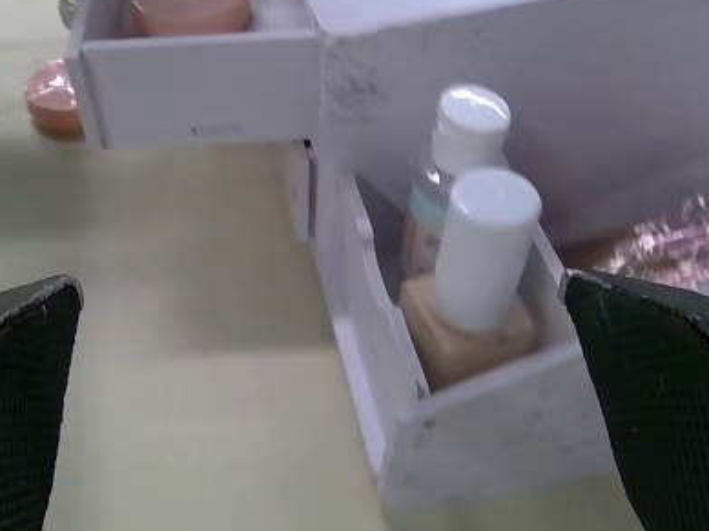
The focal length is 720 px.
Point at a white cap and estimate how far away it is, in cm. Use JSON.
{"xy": [493, 214], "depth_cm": 18.8}
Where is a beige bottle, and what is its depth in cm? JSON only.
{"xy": [469, 323], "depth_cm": 20.7}
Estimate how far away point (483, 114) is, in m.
0.220
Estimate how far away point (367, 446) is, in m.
0.253
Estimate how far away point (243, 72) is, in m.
0.265
